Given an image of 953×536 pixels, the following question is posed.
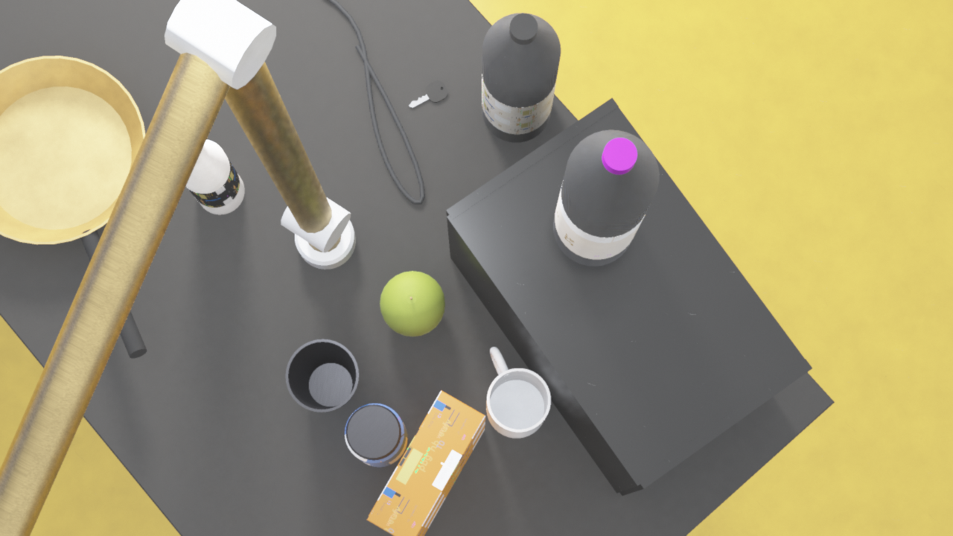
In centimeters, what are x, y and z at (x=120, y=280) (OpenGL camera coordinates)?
(-26.9, -0.9, -114.2)

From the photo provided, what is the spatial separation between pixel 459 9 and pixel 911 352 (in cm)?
101.6

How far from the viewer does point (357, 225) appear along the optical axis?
1.890m

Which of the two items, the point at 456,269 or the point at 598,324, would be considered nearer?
the point at 598,324

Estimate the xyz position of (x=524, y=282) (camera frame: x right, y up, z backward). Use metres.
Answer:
(0.052, -0.016, -1.633)

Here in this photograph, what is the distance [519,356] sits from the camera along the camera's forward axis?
1860 millimetres

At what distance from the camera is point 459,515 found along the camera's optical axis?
182.6 centimetres

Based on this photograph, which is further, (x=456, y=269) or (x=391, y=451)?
(x=456, y=269)

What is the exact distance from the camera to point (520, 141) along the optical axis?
1902mm

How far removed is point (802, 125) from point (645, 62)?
28.4 centimetres

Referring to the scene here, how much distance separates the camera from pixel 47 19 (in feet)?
6.359

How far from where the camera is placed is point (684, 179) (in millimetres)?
2517

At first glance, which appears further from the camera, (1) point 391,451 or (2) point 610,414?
(1) point 391,451

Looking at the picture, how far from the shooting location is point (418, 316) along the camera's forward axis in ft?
5.906

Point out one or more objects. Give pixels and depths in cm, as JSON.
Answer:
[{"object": "pan", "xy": [65, 155], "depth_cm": 190.2}, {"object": "bottle", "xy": [216, 181], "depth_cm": 175.4}]

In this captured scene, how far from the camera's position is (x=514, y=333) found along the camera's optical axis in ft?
5.769

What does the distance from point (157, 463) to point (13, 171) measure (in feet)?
1.352

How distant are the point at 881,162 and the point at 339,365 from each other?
1.116 metres
